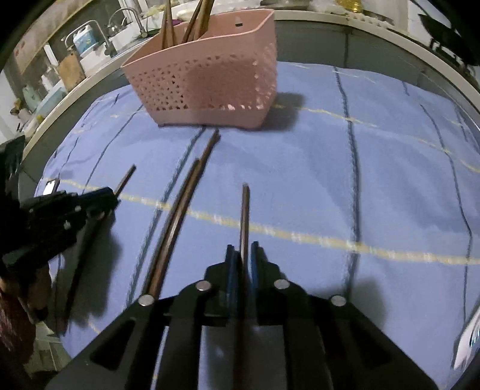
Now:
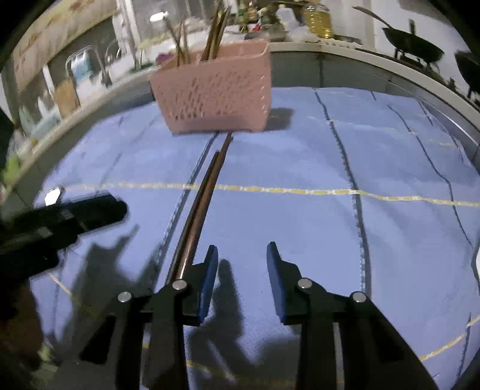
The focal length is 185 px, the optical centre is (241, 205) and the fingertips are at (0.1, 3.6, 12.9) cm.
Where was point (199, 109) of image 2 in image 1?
[182, 100]
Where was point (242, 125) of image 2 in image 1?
[234, 122]
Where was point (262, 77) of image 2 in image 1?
[255, 62]
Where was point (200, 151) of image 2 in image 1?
[180, 155]
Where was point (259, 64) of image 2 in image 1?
[251, 45]
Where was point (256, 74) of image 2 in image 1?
[248, 59]
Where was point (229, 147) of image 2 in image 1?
[212, 154]
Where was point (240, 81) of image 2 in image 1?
[228, 68]
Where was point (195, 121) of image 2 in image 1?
[179, 113]
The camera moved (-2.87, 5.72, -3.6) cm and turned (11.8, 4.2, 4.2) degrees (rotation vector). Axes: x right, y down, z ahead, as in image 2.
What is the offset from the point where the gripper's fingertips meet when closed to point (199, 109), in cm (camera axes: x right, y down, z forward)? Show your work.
In image 1: (182, 100)
Lens distortion: noticeable, but triangulation still works here
Corrected for the turn = (182, 100) rotated by (-11.8, -4.2, -4.2) degrees = (167, 148)
Disparity in y = 148 - 109 = 39 px
Pixels from centre = 148 - 205 = -57 px
Depth = (focal length · move down - pixels from centre · move ahead) / disparity = (185 · 5.72 - (-57) · (-3.6)) / 39 = (1058.2 - 205.2) / 39 = 853 / 39 = 21.9 cm
Right of the camera ≈ -5.6 cm
Down from the camera ≈ -12.9 cm
Offset = (right, down, depth) - fingertips = (-5.6, -12.9, 21.9) - (0.1, 3.6, 12.9) = (-5.7, -16.5, 9.0) cm
Between the fingers? no
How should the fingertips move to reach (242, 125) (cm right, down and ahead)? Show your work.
In image 1: (234, 122)
Lens distortion: small
Corrected for the turn = (234, 122) rotated by (-11.8, -4.2, -4.2) degrees = (217, 165)
Disparity in y = 165 - 125 = 40 px
Pixels from centre = 165 - 205 = -40 px
Depth = (focal length · move down - pixels from centre · move ahead) / disparity = (185 · 5.72 - (-40) · (-3.6)) / 40 = (1058.2 - 144) / 40 = 914.2 / 40 = 22.9 cm
Right of the camera ≈ 0.2 cm
Down from the camera ≈ -10.6 cm
Offset = (right, down, depth) - fingertips = (0.2, -10.6, 22.9) - (0.1, 3.6, 12.9) = (0.1, -14.2, 10.0) cm
Between the fingers? no
